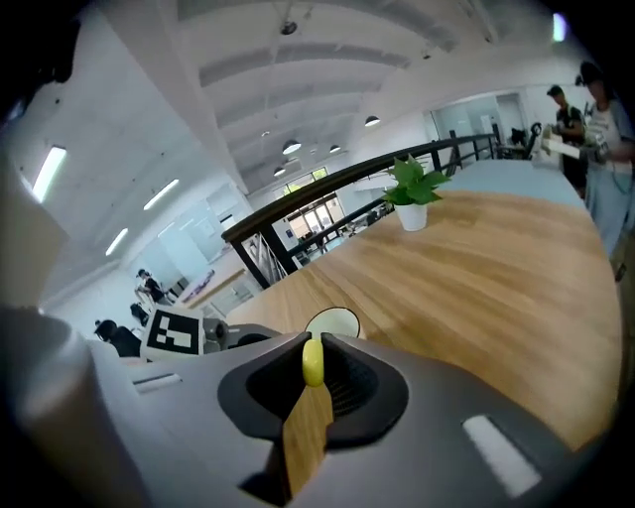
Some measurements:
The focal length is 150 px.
Operator: Next: the spot at pixel (346, 208) or the point near (313, 363), which is closer to the camera?
Robot: the point near (313, 363)
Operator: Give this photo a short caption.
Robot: Gripper holding a yellow object over a wooden table
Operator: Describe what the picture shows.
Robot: A gripper with dark jaws holds a small yellow object at a wooden table with a potted plant and a round white item on it, in a bright room with a dark railing and several people in the background.
Operator: Looking at this photo, what's the depth of the spot at pixel (209, 198)? Write numbers in words.
Robot: four thousand two hundred twenty-one millimetres
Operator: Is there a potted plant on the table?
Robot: Yes, a green leafy plant in a white pot stands on the table.
